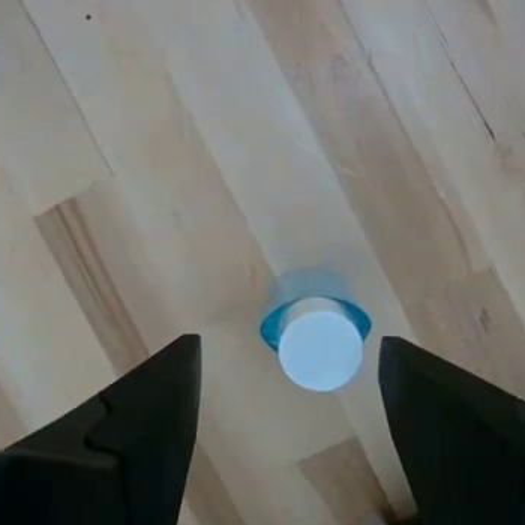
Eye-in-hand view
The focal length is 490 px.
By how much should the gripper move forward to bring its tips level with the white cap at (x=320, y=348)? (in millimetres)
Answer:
20 mm
